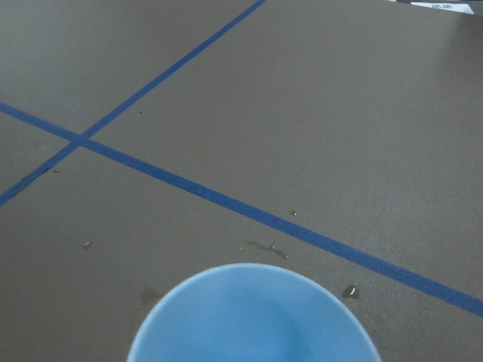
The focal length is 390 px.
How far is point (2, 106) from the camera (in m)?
0.373
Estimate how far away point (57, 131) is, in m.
0.342
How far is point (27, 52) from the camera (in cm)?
44.6
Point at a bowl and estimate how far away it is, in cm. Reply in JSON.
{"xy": [244, 332], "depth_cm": 17.3}
